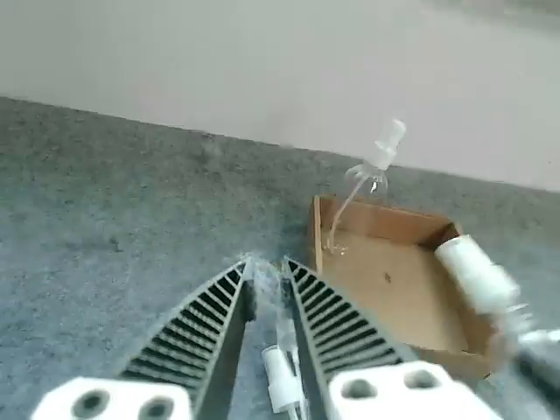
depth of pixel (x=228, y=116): 0.486 meters
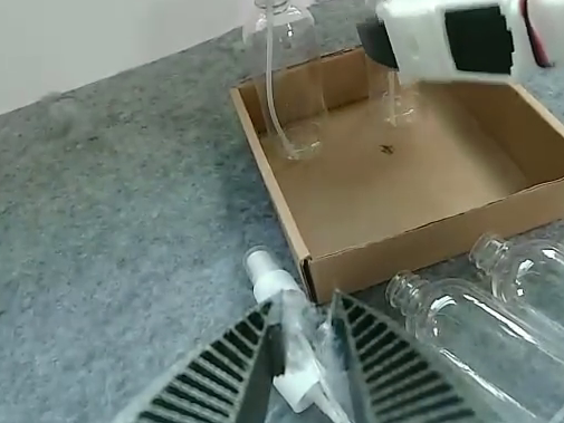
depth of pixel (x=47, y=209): 0.344 meters
